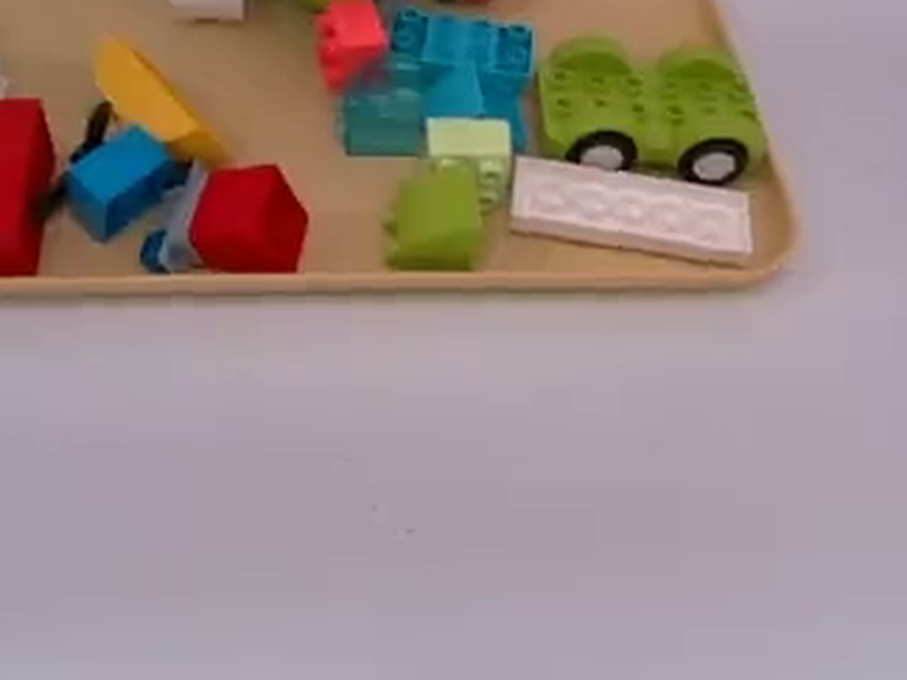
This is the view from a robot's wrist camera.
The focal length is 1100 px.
I'm curious how long the long white block at (628, 214) is. (in m) Answer in a sentence. It's 0.096 metres long.
I want to know how far the wooden tray at (544, 275) is from the camera. (in m) Answer in a sentence. Its depth is about 0.415 metres.
Estimate the distance between the camera and the long white block at (628, 214). (in m) Tell me briefly. Around 0.433 metres.
